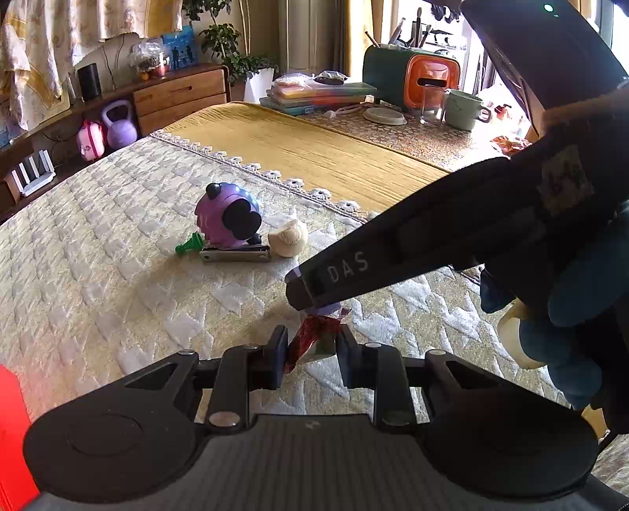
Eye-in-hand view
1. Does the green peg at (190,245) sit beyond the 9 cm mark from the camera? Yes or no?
yes
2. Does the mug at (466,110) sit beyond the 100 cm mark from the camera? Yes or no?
no
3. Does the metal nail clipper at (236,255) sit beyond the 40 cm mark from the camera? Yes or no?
no
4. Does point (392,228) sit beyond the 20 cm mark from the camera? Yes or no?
no
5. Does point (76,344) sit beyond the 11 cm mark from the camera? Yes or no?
yes
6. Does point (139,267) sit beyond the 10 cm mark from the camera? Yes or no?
yes
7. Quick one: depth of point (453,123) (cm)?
about 50.7 cm
